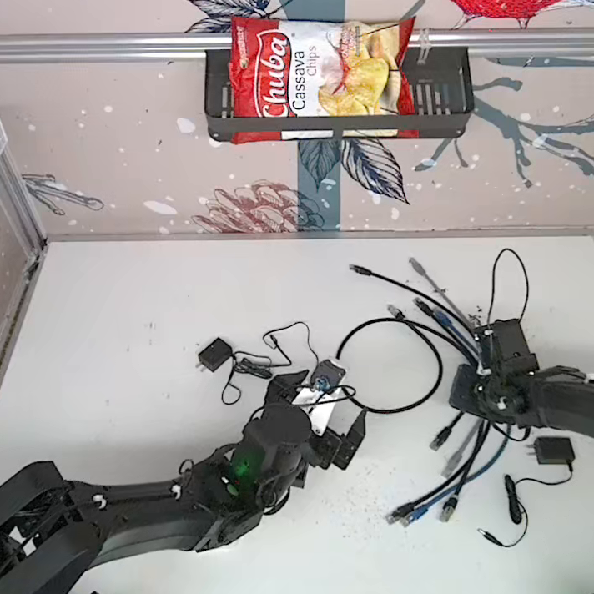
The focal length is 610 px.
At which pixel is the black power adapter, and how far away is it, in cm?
(214, 354), 104.2 cm
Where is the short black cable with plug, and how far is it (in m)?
(516, 510), 0.865 m
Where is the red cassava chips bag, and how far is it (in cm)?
(279, 67), 90.9 cm
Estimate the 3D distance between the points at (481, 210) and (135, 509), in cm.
96.0
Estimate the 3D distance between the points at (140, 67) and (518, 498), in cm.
90.6
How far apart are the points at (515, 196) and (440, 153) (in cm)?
20.1
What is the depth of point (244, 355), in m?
1.049
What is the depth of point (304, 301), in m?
1.135
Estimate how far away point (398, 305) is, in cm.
113.1
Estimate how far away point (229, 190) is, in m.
1.227
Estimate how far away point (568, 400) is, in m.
0.650
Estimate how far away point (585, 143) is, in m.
1.138
